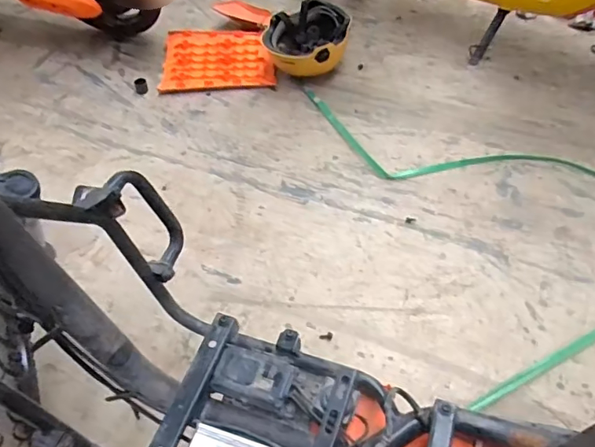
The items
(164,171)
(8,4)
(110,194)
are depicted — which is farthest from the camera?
(8,4)

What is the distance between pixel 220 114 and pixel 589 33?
114.9 cm

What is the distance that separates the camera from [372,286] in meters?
1.035

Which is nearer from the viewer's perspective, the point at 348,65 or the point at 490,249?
the point at 490,249

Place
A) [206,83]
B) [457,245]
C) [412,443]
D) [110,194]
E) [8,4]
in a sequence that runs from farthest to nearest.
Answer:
[8,4]
[206,83]
[457,245]
[412,443]
[110,194]

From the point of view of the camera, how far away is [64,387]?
861mm

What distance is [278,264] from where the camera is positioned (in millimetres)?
1061

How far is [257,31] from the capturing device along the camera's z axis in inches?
60.76

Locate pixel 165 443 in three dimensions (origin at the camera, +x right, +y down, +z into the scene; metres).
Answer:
(-0.155, 0.257, 0.585)

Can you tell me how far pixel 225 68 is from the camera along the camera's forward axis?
1.463m

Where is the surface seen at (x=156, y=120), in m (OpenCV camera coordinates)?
(-0.378, -0.274, 1.334)

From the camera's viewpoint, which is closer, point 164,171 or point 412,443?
point 412,443

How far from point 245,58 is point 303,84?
208 mm

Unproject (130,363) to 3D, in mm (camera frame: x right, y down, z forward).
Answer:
(-200, 166, 595)

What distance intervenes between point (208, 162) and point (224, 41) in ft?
1.622

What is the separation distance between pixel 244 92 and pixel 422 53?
1.852 feet

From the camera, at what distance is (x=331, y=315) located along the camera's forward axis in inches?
38.72

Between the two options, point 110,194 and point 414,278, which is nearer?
point 110,194

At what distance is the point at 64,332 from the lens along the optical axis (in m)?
0.517

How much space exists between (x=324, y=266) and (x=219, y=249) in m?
0.236

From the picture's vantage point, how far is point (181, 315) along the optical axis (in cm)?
67.6

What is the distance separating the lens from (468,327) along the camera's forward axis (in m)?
0.979

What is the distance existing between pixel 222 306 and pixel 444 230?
1.693 feet
